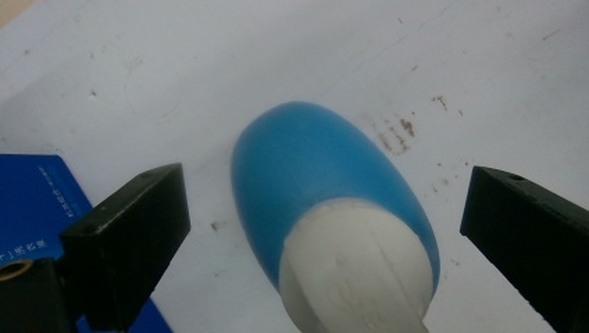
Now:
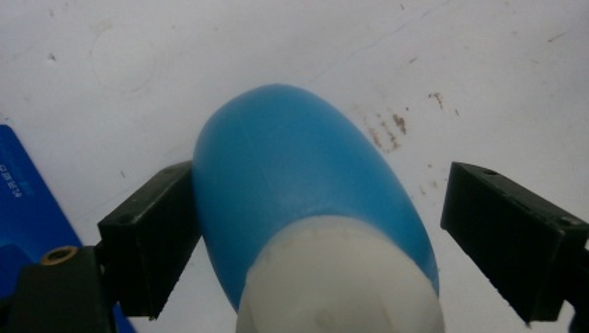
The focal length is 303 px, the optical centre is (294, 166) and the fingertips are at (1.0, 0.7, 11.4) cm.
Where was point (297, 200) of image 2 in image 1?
[317, 188]
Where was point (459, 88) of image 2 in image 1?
[460, 89]
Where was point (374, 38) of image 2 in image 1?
[376, 51]
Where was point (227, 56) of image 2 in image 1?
[244, 79]
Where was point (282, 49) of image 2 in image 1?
[293, 68]
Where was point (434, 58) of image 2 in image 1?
[434, 65]
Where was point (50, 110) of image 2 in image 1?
[93, 139]
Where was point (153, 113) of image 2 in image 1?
[182, 135]
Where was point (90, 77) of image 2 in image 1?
[126, 107]
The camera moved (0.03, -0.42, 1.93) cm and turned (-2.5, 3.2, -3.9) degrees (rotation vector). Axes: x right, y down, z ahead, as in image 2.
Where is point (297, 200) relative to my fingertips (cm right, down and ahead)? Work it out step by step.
Same point in image 1: (317, 188)
Lens distortion: small
Corrected for the turn = (317, 188) rotated by (2.5, -3.2, 3.9) degrees = (299, 176)
Disparity in y = 176 - 200 = -24 px
Pixels from centre = 176 - 166 = 10 px
Depth = (focal length × move down - pixels from centre × move ahead) / disparity = (303 × (-0.42) - 10 × 1.93) / (-24) = (-127.26 - 19.3) / (-24) = -146.56 / (-24) = 6.1 cm
Right of the camera = (x - centre x) × depth / focal length = (297 - 294) × 6.1 / 303 = 0.1 cm
Down from the camera = (y - centre y) × depth / focal length = (200 - 166) × 6.1 / 303 = 0.7 cm
From the fingertips = (right, down, depth) - fingertips = (0.1, 0.7, 6.1) - (1.0, 0.7, 11.4) = (-0.9, 0.0, -5.3) cm
Between the fingers? no
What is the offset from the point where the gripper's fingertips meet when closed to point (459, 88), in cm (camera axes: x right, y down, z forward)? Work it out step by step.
Same point in image 1: (460, 89)
Lens distortion: small, but the shift is too small to rely on once the turn is undone
Depth ≈ 22.5 cm
Right of the camera = (x - centre x) × depth / focal length = (459 - 294) × 22.5 / 303 = 12.3 cm
Down from the camera = (y - centre y) × depth / focal length = (88 - 166) × 22.5 / 303 = -5.8 cm
From the fingertips = (right, down, depth) - fingertips = (12.3, -5.8, 22.5) - (1.0, 0.7, 11.4) = (11.3, -6.5, 11.1) cm
Between the fingers? no
